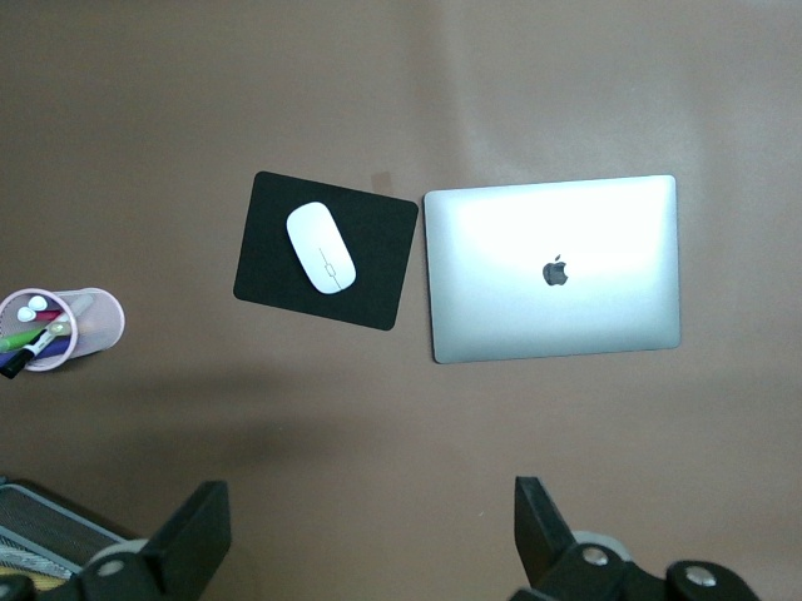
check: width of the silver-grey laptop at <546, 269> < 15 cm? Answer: no
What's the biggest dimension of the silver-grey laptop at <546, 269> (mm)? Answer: It's 302 mm long.
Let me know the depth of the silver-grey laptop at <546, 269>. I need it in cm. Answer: The silver-grey laptop at <546, 269> sits about 59.0 cm away.
